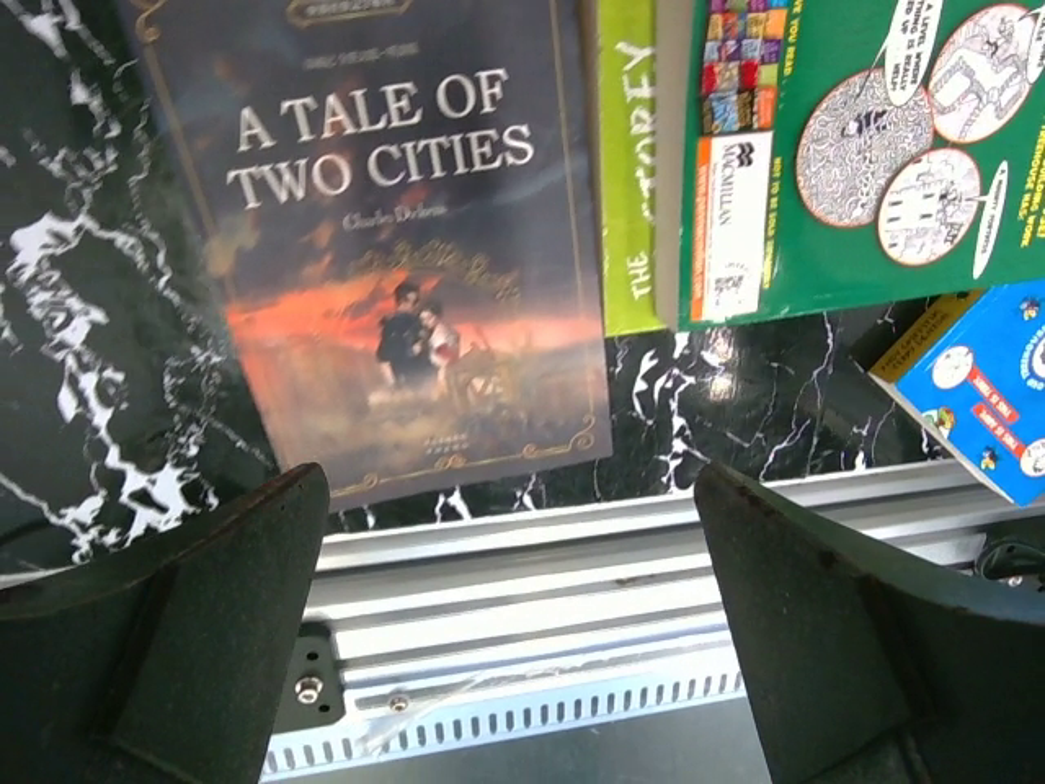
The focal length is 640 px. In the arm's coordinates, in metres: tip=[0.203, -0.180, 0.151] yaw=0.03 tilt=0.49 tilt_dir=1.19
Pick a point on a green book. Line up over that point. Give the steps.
Green book: pixel (626, 33)
Where the gripper would land: (459, 325)
Offset right in the picture ~ 0.061 m
Offset up in the picture ~ 0.105 m
Picture right, in the arm's axes = (cos(yaw), sin(yaw)) = (cos(0.03), sin(0.03)) = (1.000, 0.030)
Picture up, in the arm's axes = (-sin(yaw), cos(yaw)) = (-0.030, 1.000)
Move = offset right * picture right + offset up * picture up = 0.061 * (1.000, 0.030) + 0.105 * (-0.030, 1.000) = (0.058, 0.107) m
Target = tip + move = (0.203, -0.180) + (0.058, 0.107) = (0.261, -0.073) m
Length of the move = sqrt(0.058**2 + 0.107**2) = 0.122 m
Already lined up (within 0.02 m)? 0.122 >= 0.02, so no
